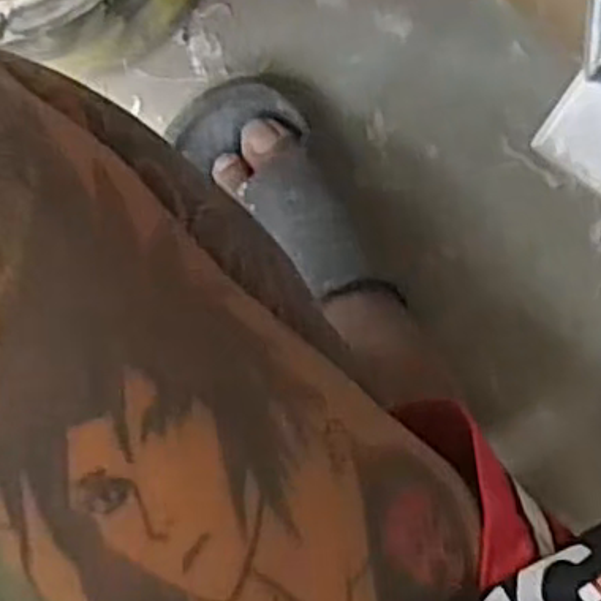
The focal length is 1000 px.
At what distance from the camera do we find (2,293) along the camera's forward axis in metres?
0.216

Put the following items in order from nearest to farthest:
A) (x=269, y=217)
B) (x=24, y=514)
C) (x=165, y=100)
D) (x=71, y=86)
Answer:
(x=24, y=514)
(x=71, y=86)
(x=269, y=217)
(x=165, y=100)

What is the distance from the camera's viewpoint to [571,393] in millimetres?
612

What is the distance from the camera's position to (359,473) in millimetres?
281

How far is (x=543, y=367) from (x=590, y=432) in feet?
0.160

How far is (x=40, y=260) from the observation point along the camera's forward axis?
22.1 centimetres

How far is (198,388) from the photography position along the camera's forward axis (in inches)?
9.65

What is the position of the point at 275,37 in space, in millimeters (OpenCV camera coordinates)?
(-14, -153, 575)

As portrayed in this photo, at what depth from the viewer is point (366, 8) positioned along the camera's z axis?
576mm

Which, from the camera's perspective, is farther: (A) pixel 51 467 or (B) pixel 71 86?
(B) pixel 71 86

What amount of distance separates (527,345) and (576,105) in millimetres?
220

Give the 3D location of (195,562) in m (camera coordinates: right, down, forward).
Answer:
(-0.024, 0.061, 0.241)

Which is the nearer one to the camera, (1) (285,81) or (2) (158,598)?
(2) (158,598)

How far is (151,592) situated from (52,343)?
0.062 metres

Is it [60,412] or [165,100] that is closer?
[60,412]

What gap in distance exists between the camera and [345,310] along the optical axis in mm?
510

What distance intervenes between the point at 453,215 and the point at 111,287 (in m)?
0.396

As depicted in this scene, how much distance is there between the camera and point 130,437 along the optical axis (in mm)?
231

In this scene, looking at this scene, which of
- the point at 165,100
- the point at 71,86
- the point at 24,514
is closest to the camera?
the point at 24,514

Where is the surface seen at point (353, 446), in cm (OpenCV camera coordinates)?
(1.5, 4.1, 28.4)

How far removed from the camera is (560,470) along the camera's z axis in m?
0.617

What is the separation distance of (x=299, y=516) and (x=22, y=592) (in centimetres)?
7.2

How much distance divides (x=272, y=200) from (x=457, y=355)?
0.522ft
